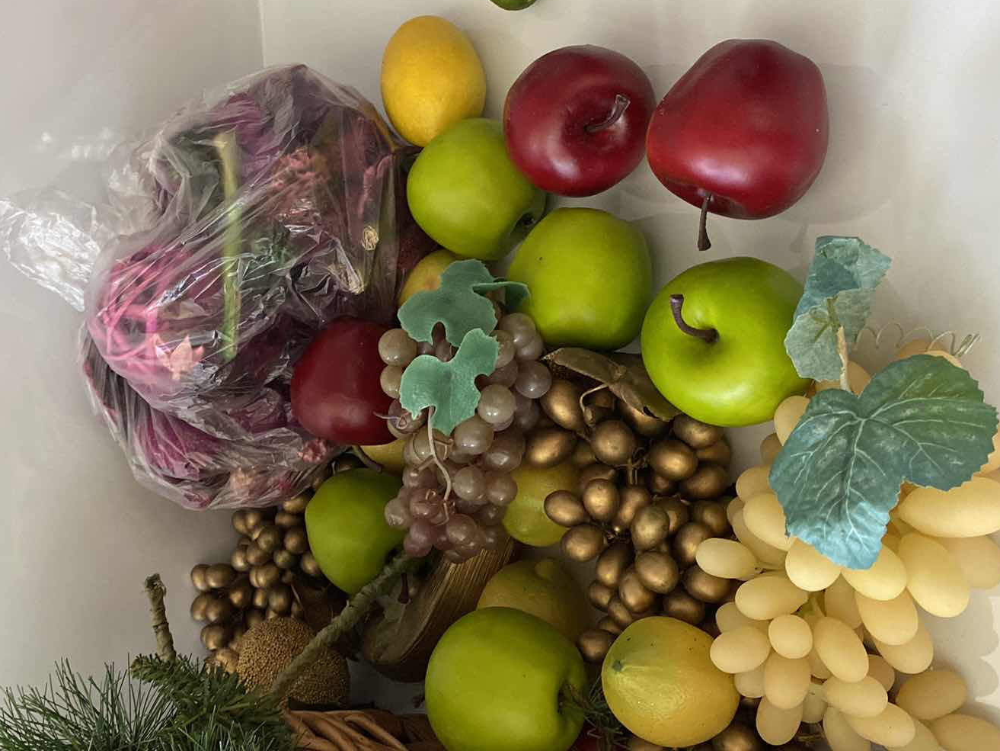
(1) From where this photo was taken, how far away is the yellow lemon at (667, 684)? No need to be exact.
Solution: 458 millimeters
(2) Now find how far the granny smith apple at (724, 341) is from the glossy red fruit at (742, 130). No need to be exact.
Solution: 89 millimeters
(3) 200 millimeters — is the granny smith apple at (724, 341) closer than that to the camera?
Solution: no
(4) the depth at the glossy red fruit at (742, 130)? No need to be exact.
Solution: 443 millimeters
